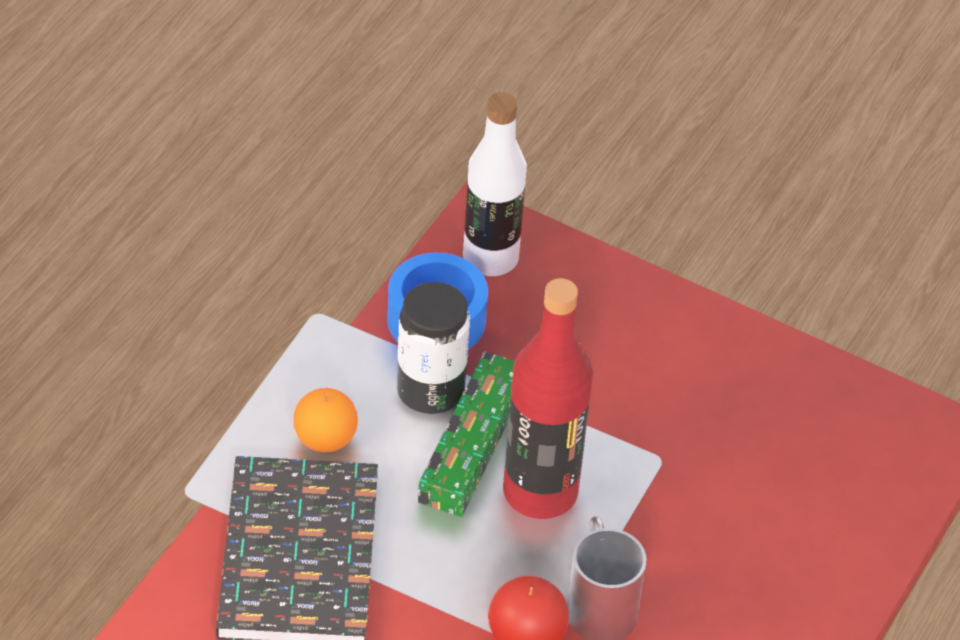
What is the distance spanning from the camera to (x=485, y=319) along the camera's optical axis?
10.016ft

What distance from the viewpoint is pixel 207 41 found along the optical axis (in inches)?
180.94

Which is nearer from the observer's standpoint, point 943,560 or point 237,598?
point 237,598

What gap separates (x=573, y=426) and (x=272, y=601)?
1.094 feet

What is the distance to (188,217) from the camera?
4.351 m

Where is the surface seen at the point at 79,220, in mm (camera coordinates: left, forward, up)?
(594, 4337, 147)

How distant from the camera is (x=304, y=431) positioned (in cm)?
291.1

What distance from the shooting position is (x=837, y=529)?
2914 millimetres

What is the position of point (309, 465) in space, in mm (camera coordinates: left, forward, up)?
(170, 2910, -145)

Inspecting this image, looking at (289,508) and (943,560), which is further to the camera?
(943,560)

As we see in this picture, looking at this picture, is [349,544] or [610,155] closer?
[349,544]

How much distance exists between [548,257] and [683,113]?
1.454 meters

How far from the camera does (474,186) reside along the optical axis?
3.022 m

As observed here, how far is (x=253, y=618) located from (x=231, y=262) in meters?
1.562

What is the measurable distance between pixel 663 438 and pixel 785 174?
1554 mm

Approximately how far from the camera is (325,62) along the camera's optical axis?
4578 mm

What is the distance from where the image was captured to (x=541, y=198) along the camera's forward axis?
4.411m
